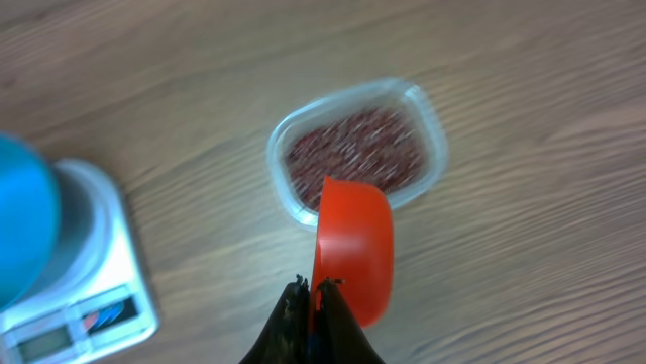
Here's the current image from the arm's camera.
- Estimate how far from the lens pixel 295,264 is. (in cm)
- 36.1 cm
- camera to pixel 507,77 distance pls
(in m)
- 0.383 m
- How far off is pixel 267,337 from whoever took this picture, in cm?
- 6.3 cm
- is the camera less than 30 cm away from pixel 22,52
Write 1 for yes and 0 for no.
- 0
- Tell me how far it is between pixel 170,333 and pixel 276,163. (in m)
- 0.226 m
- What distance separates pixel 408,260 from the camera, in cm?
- 35.7 cm
